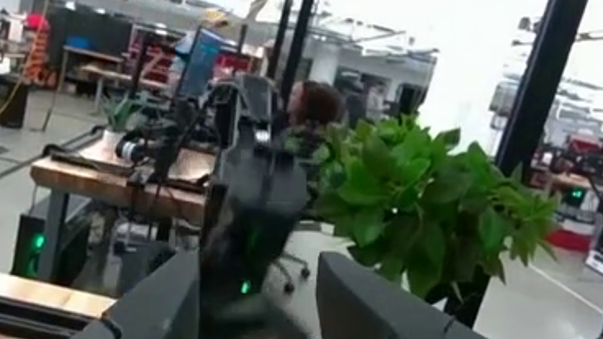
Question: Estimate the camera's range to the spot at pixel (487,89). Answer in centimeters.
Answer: 501.0 cm

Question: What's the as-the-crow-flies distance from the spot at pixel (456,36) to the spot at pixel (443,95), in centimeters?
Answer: 54.4 cm

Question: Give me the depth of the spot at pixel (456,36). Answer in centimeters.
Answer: 516.8 cm

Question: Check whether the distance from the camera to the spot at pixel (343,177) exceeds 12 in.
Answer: yep

